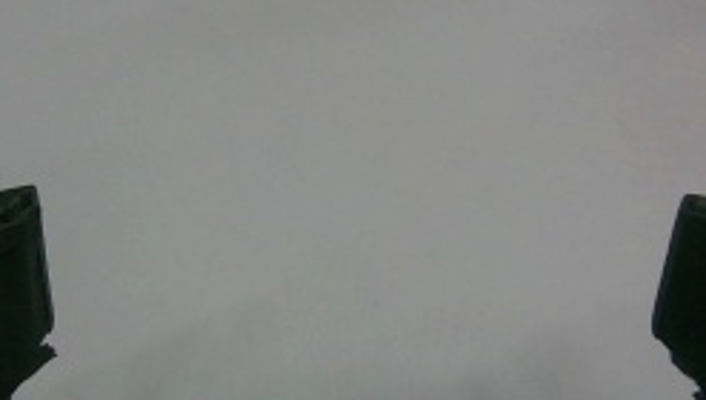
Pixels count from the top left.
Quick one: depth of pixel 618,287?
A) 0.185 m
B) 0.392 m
A)
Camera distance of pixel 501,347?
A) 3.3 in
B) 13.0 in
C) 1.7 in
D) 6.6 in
D)
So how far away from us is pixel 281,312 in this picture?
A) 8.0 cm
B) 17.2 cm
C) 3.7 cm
B)
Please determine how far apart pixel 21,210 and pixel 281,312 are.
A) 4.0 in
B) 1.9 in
A)
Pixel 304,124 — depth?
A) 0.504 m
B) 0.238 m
B)
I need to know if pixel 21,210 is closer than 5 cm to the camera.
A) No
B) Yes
A)
